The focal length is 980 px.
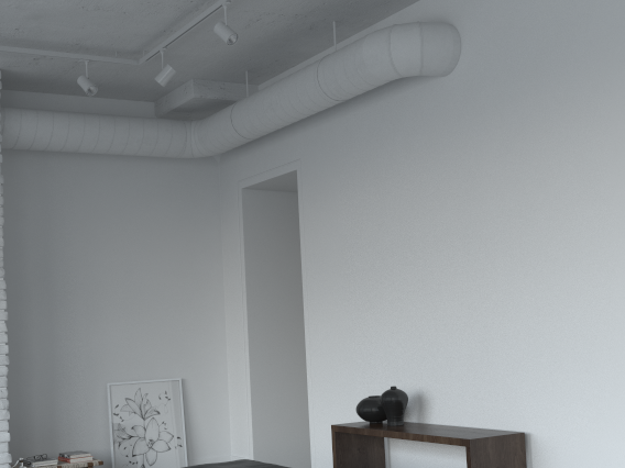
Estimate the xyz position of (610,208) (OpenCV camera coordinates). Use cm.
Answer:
(145, -12, 473)

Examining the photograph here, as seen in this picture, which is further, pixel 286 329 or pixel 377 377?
pixel 286 329

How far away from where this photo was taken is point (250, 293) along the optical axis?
8.13 metres

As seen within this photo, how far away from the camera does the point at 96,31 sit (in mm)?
6378

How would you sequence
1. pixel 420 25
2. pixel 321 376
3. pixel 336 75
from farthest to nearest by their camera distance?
pixel 321 376
pixel 336 75
pixel 420 25

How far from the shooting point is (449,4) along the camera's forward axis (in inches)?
229

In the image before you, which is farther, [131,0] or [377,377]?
[377,377]

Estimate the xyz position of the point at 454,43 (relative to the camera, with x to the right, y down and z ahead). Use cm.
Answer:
(83, -111, 571)

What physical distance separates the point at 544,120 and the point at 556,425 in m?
1.60

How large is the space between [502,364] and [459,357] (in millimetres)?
372

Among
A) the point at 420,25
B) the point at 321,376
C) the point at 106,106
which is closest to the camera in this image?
the point at 420,25

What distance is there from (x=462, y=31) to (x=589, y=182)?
1362 millimetres

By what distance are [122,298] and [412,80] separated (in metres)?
3.22

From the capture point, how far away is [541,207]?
513 cm

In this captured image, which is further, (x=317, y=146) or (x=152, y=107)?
(x=152, y=107)

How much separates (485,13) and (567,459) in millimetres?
2496

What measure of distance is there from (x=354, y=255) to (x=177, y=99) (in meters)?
2.20

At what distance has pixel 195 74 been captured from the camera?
24.6 ft

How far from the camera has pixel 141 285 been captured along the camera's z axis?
808 centimetres

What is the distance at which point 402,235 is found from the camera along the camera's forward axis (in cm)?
621

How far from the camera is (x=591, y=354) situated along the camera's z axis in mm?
4820

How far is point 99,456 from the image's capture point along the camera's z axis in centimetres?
774

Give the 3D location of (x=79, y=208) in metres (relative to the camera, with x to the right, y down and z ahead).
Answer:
(-1.88, -0.21, 7.89)
